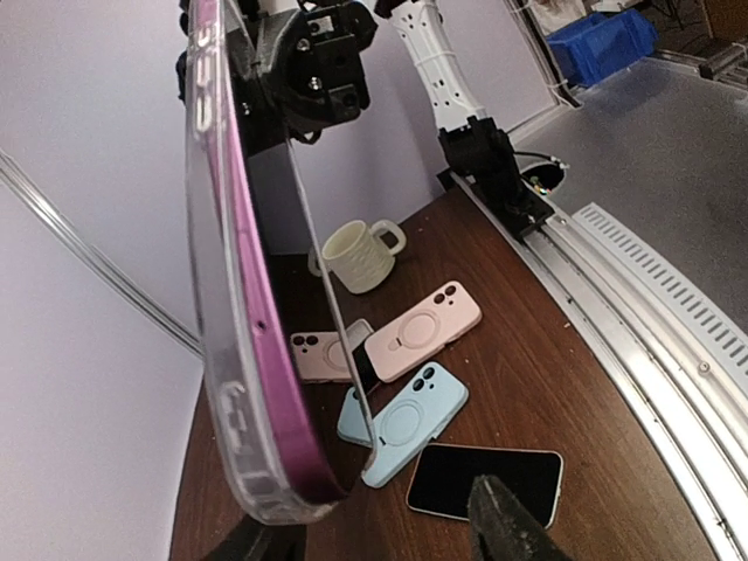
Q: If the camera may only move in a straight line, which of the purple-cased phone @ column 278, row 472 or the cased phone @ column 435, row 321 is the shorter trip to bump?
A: the purple-cased phone
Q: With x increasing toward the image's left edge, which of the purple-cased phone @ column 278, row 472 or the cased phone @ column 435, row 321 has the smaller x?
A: the cased phone
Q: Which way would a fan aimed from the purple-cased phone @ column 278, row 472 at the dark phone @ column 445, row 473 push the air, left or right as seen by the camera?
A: right
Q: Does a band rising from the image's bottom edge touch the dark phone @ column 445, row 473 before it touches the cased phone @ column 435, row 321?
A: yes
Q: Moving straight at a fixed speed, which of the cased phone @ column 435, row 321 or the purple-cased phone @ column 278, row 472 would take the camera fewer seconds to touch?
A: the purple-cased phone
